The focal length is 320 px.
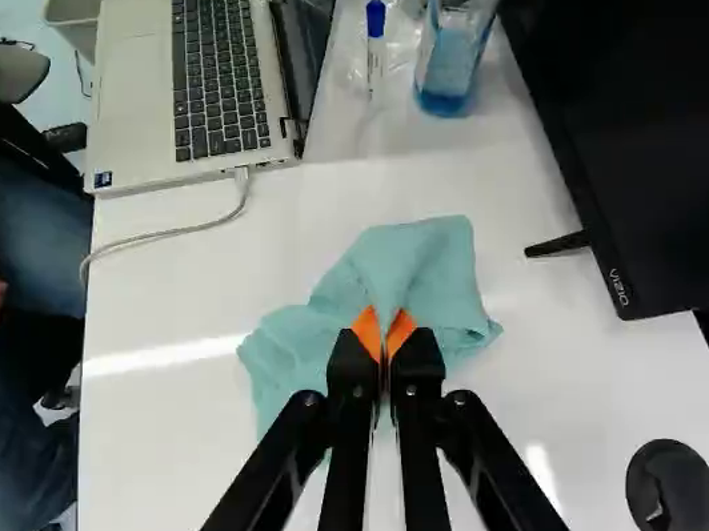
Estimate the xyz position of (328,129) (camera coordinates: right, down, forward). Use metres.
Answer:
(-0.030, -0.163, 0.384)

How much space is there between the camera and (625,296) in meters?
0.250

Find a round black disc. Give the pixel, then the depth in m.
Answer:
(672, 493), 0.250 m

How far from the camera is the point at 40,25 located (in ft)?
5.140

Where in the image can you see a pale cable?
[163, 234]

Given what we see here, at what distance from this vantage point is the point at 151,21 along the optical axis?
0.426m

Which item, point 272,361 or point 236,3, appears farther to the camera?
point 236,3

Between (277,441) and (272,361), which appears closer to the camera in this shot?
(277,441)

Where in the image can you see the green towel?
[412,268]

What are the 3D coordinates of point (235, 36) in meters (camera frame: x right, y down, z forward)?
(-0.150, -0.291, 0.413)

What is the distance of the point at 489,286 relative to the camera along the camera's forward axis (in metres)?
0.317

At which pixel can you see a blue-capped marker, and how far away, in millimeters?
[376, 48], 316 millimeters

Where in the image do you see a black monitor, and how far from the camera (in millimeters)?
(688, 159), 184 millimeters

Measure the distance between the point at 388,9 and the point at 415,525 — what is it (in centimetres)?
55.6

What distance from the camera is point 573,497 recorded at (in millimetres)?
256

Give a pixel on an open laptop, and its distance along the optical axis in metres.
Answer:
(141, 91), 0.391 metres

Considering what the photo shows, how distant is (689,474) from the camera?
0.829 ft

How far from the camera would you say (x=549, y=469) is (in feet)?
0.866

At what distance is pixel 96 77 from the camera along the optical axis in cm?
39.9

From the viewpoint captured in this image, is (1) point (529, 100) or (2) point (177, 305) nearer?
(2) point (177, 305)

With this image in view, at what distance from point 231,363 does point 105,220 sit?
8.28 inches

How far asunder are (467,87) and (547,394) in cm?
33.4

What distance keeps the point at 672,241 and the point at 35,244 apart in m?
0.771
